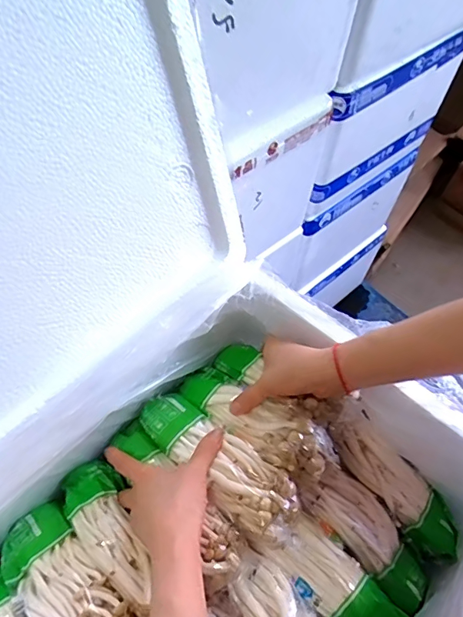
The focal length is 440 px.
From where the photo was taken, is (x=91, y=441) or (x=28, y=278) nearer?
(x=28, y=278)

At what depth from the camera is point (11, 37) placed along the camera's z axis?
0.932 feet

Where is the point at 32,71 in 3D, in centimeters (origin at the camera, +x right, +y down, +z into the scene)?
(-13.4, -16.0, 29.8)

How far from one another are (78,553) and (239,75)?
545 millimetres

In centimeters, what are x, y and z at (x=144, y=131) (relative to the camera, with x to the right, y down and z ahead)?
(-7.4, -14.9, 37.3)

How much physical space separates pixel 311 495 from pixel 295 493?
0.049 meters

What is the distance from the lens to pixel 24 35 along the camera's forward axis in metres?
0.289

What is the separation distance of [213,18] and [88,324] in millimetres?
331

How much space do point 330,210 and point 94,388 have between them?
67.4cm

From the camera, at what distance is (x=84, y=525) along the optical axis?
0.434 metres

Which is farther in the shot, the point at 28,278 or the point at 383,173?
the point at 383,173

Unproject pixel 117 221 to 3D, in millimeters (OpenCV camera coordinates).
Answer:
(-99, -76, 385)

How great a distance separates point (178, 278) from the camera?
0.461 metres

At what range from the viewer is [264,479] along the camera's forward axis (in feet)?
1.441

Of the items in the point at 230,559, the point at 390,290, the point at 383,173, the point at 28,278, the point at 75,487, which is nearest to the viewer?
the point at 28,278

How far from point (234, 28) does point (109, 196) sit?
250 mm

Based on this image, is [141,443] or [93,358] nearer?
[93,358]

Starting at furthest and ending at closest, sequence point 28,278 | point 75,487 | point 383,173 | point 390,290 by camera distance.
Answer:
point 390,290
point 383,173
point 75,487
point 28,278

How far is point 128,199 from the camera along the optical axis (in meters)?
0.385

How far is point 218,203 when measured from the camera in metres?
0.447

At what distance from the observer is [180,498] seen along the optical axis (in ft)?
1.284

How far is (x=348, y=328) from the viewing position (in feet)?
1.565

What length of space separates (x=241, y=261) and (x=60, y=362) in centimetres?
21.7
